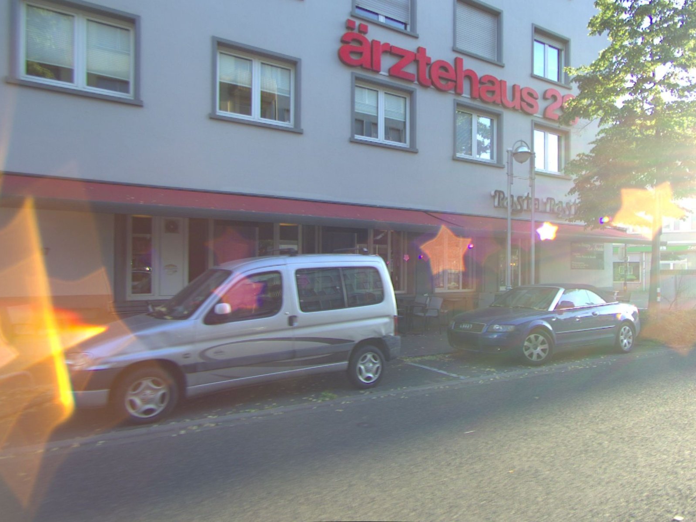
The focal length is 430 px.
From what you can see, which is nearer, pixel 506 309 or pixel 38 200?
pixel 38 200

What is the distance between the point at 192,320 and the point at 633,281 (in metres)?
37.8

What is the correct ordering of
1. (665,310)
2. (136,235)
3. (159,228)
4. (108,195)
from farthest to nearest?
(136,235), (665,310), (159,228), (108,195)

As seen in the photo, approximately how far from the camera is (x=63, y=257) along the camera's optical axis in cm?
802

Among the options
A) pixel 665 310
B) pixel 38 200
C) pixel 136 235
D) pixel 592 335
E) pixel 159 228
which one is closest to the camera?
pixel 38 200

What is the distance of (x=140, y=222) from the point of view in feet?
43.3

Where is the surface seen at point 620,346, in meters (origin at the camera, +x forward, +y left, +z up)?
(8.35, -5.46, -1.66)

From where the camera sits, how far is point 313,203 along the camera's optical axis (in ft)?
31.1

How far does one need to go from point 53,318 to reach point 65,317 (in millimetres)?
182

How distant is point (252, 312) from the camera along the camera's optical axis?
509cm

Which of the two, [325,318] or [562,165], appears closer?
[325,318]

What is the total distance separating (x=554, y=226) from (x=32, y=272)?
1250 cm

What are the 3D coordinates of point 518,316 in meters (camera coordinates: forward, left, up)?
(7.16, -2.91, -0.90)

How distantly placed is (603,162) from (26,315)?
1328cm

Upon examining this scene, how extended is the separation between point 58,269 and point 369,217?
19.1 ft

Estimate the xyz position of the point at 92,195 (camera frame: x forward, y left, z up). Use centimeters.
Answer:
(662, 384, 95)

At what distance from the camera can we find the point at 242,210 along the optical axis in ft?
25.0

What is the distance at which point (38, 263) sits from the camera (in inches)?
311

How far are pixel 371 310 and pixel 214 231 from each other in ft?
15.8

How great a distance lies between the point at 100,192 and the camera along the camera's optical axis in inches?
282

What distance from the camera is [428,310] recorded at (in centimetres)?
1058

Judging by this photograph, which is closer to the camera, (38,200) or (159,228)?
(38,200)

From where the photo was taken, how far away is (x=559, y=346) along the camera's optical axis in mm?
7531
